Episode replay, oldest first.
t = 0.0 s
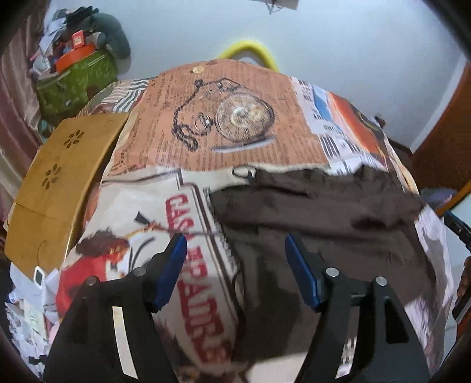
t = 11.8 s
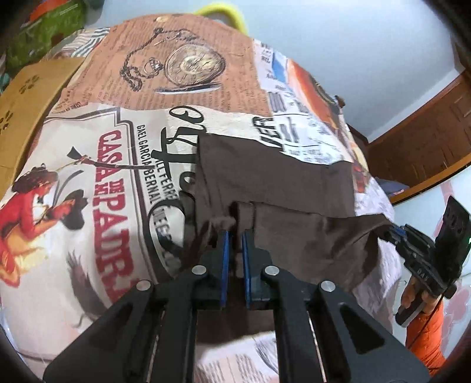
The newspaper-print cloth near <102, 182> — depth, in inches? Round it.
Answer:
7 inches.
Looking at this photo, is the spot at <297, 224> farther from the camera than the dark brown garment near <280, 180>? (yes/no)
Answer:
No.
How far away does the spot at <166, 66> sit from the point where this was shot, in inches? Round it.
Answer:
12 inches.
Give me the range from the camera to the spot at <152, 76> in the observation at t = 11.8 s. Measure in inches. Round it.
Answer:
11 inches.
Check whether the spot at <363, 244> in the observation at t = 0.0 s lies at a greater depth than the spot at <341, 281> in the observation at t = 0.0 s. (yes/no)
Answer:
Yes.
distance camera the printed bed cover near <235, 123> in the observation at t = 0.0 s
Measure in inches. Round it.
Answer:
15 inches.
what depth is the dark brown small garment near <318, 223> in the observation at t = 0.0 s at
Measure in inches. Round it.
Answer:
8 inches.
